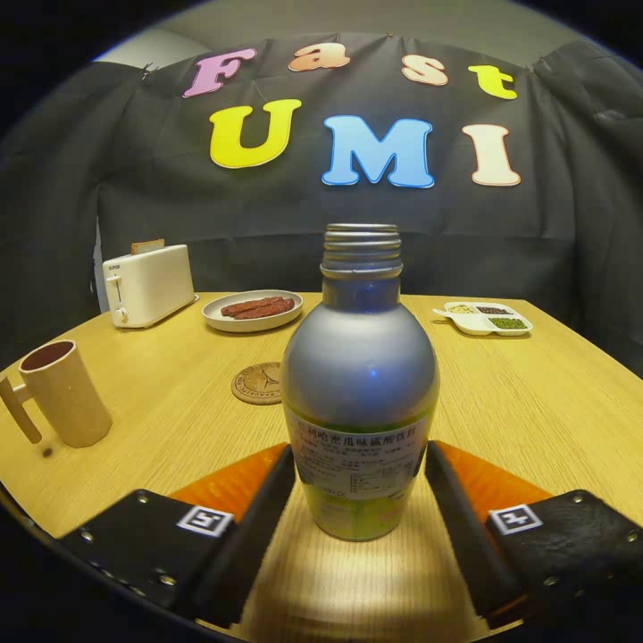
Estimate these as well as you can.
Is the silver metal bottle at <359, 363> small enough across to fit a 3 centimeters opening? Reply YES or NO.
=> NO
The white toaster at <148, 275> to the silver metal bottle at <359, 363>, how far? Answer in cm.
=> 57.8 centimeters
depth from camera for the silver metal bottle at <359, 363>
Answer in cm.
=> 9.2 centimeters
